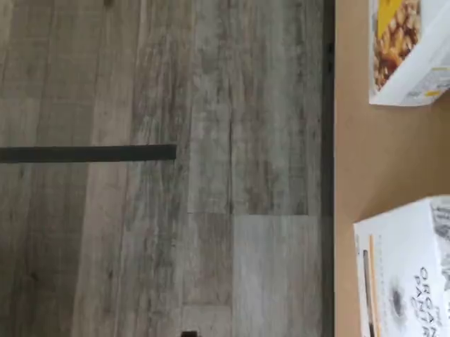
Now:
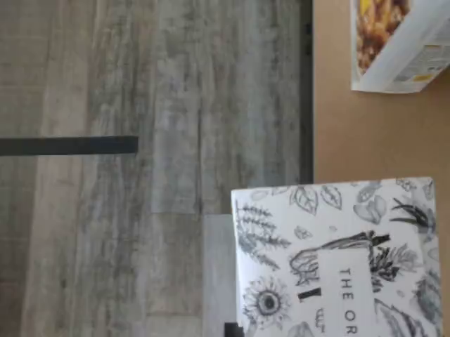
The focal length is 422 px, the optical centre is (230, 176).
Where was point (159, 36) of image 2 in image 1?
[195, 54]
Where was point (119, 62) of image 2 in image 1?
[160, 78]
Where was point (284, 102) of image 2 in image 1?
[308, 113]
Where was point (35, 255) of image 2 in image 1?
[86, 249]
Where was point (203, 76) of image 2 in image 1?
[234, 90]
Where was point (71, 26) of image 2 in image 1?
[117, 46]
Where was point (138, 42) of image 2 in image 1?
[176, 60]
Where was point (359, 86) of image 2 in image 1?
[376, 100]
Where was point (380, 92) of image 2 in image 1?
[395, 105]
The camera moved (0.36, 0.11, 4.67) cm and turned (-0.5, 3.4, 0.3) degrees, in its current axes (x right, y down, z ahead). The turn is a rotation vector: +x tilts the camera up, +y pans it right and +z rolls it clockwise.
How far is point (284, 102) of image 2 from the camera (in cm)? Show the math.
Match in image 1: (308, 113)
Lens distortion: small
Corrected for the turn = (308, 113) rotated by (0.5, -3.4, -0.3) degrees = (282, 109)
Parallax in y = 109 - 102 = 7 px, too small to triangulate
Depth by eye ≈ 44.6 cm
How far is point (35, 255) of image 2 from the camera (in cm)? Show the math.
Match in image 1: (86, 249)
Lens distortion: small
Corrected for the turn = (86, 249) rotated by (0.5, -3.4, -0.3) degrees = (58, 248)
Parallax in x = 58 - 35 = 23 px
Pixels from centre = 58 - 230 = -172 px
Depth = (focal length · move right - pixels from centre · move ahead) / parallax = (422 · 0.36 - (-172) · 4.67) / 23 = (151.92 - (-803.24)) / 23 = 955.16 / 23 = 41.5 cm
